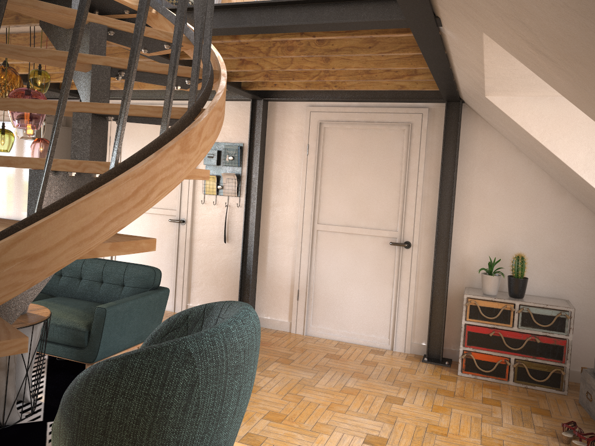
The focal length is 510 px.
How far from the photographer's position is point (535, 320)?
4.14 meters

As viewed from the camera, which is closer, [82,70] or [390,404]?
[82,70]

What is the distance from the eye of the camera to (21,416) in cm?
308

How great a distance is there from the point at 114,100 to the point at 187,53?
3.63 meters

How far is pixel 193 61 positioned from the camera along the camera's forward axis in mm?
1927

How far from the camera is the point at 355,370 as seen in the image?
4.31 metres

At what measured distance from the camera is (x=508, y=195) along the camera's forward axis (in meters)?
4.55

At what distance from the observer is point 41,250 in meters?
1.28

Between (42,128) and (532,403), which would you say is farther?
(532,403)

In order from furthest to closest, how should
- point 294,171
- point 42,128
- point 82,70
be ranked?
point 294,171 → point 42,128 → point 82,70

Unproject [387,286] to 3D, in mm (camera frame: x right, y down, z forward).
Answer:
(858, 811, 4919)

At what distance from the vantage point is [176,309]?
225 inches

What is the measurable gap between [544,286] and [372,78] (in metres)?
2.34

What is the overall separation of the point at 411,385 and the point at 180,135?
10.4ft

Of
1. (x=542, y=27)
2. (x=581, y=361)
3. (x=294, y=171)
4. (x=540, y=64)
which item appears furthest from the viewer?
(x=294, y=171)

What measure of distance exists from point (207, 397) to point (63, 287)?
2.94 meters

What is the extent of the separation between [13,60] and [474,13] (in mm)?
3880

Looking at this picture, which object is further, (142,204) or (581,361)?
(581,361)

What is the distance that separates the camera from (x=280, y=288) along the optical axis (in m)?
5.32

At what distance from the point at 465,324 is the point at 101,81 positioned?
12.3ft

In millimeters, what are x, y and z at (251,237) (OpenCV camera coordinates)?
(-472, 380, 5329)

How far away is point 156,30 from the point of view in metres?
2.54

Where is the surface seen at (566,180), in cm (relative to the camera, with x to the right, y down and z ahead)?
(204, -15, 390)
